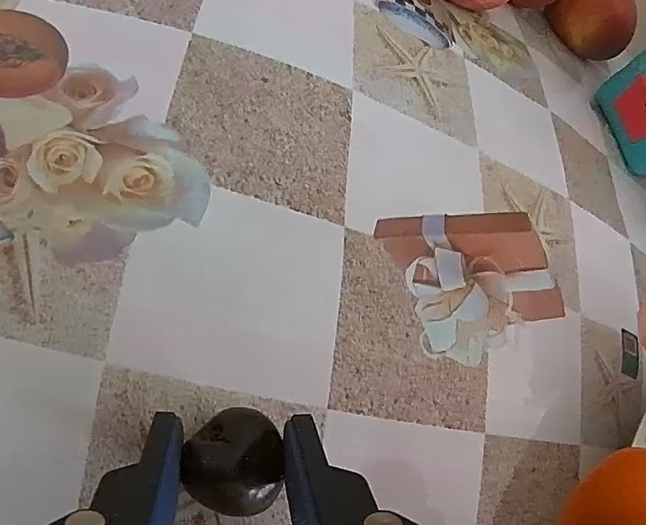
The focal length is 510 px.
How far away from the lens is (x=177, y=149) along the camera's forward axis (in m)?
0.154

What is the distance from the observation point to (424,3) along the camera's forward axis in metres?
0.253

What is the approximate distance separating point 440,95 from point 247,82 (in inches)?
3.80

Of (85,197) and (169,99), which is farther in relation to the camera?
(169,99)

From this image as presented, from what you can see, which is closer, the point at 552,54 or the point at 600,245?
the point at 600,245

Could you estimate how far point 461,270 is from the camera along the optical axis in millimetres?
192

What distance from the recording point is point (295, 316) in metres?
0.153

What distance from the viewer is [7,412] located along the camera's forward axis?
0.106 metres

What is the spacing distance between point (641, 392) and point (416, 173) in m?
0.179

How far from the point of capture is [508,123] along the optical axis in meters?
0.244

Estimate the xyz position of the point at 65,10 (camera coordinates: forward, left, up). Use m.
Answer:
(0.152, 0.089, 0.094)

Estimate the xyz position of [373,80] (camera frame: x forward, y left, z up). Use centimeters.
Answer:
(20.6, -2.3, 7.7)

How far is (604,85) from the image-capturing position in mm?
317

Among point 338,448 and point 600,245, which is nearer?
point 338,448

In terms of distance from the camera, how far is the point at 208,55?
0.562ft

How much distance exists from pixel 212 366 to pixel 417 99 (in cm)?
14.7

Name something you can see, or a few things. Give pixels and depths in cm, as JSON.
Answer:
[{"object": "small dark fruit", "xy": [232, 469], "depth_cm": 10.7}]

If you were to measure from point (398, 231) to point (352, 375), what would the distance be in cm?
5.6
